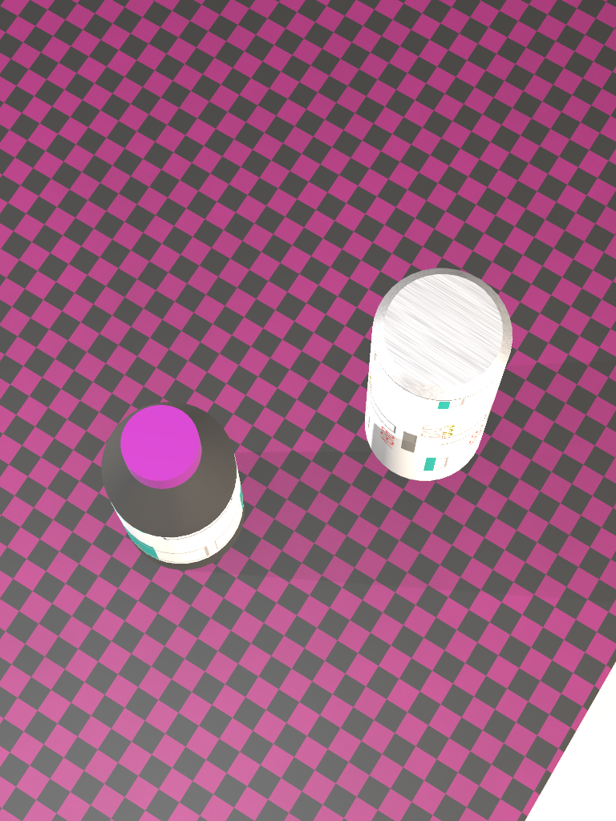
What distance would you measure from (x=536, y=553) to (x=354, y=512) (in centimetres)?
8.3

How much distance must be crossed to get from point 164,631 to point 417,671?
11.2 centimetres

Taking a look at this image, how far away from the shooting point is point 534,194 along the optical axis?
31.08 inches

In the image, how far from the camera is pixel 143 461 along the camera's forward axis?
634 millimetres

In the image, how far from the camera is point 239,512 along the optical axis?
71.9 centimetres

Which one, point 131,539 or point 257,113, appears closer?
point 131,539

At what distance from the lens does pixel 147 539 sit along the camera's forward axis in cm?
68.7

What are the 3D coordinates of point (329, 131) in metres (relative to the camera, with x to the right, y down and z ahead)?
(0.010, -0.134, 0.800)

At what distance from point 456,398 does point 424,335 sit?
1.05 inches

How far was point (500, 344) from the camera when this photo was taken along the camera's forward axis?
2.059 feet

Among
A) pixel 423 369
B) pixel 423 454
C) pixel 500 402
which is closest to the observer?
pixel 423 369

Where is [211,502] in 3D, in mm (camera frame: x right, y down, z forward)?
(-38, 36, 661)

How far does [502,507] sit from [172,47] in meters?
0.276

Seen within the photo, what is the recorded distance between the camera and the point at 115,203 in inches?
31.11

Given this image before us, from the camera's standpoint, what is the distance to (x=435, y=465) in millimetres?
720

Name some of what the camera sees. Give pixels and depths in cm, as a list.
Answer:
- can (434, 371): 62.5 cm

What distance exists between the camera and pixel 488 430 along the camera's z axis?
75.7 centimetres

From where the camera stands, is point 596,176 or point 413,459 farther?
point 596,176
